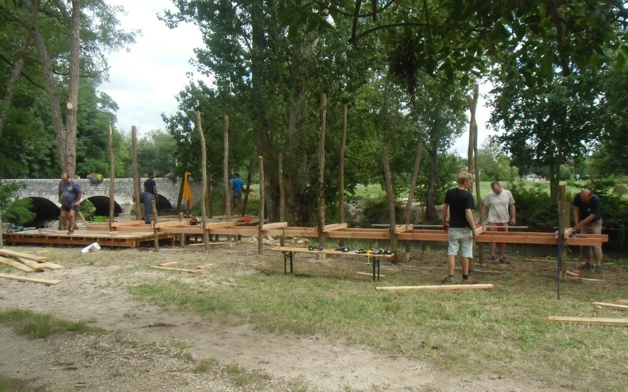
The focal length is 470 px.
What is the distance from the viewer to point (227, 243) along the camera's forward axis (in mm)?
13211

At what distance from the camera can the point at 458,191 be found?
729 cm

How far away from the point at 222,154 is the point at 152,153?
3607cm

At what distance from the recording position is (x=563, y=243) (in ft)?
25.7

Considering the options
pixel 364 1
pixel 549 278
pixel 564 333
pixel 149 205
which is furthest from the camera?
pixel 149 205

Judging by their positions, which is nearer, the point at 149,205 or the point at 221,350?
the point at 221,350

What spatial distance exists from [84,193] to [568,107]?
1011 inches

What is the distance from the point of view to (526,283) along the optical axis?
7.81 meters

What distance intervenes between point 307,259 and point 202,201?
3.25 meters

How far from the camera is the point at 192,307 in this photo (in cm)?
632

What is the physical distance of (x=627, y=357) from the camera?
14.1ft

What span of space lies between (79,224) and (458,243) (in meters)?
13.8

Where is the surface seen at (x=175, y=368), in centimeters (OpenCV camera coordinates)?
(-124, 155, 425)

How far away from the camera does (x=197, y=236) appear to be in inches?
601

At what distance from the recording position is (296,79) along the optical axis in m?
16.3

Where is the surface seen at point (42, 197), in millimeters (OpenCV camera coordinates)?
(-14351, 62, 25016)

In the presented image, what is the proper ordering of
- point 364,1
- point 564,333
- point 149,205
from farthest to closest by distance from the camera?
1. point 149,205
2. point 364,1
3. point 564,333

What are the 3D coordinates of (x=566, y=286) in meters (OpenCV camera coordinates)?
(4.05, 1.45, 7.58)

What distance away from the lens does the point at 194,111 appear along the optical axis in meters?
24.0

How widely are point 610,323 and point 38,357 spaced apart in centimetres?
604

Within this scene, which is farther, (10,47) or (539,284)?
(10,47)

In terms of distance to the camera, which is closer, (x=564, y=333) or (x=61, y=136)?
(x=564, y=333)

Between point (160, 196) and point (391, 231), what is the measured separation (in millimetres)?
26564
